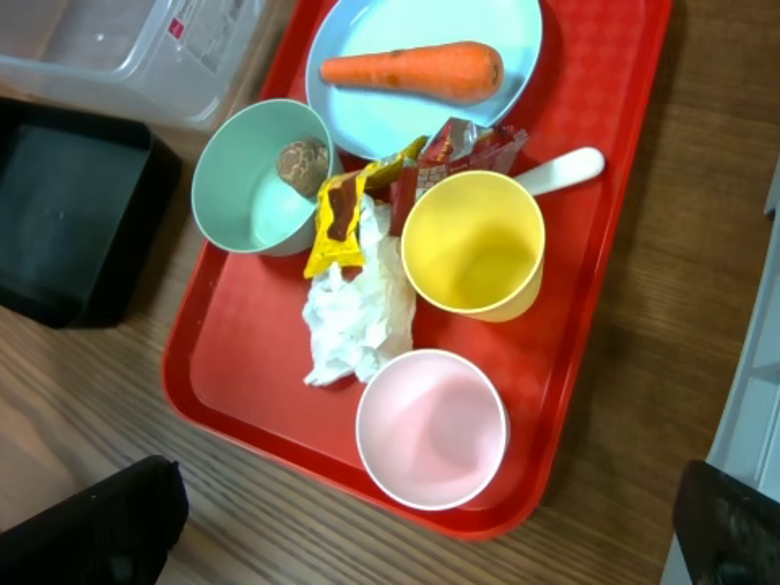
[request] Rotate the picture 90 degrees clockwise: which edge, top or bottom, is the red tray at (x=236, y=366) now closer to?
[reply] top
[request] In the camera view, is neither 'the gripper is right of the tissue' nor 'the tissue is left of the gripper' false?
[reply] yes
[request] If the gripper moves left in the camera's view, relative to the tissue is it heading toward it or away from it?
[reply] toward it
